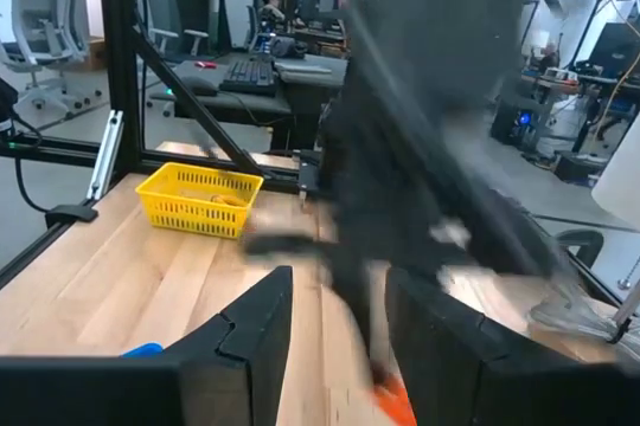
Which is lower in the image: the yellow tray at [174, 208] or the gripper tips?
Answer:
The gripper tips are lower in the image.
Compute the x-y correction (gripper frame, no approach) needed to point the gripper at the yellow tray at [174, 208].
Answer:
Move the gripper 192 millimeters left and 117 millimeters down.
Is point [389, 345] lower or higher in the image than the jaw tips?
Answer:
In the image, point [389, 345] appears lower than the jaw tips.
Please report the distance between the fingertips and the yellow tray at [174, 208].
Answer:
Around 447 millimeters to the yellow tray at [174, 208].
